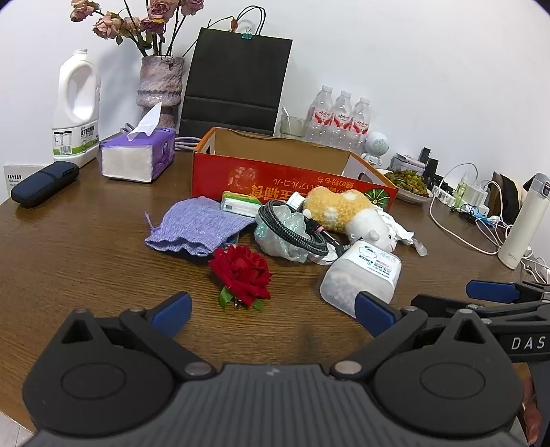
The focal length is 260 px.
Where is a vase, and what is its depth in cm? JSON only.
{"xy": [161, 73], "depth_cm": 54.3}
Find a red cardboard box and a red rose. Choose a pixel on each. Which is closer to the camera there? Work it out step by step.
Red cardboard box: at (268, 168), depth ≈ 35.8 cm
Red rose: at (243, 270), depth ≈ 21.6 cm
Compare the depths: 21.6 < 35.8
Closer: red rose
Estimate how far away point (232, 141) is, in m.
0.551
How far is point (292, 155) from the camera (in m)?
0.580
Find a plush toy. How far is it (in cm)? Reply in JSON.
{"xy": [350, 213], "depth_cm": 33.9}
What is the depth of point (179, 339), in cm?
17.6
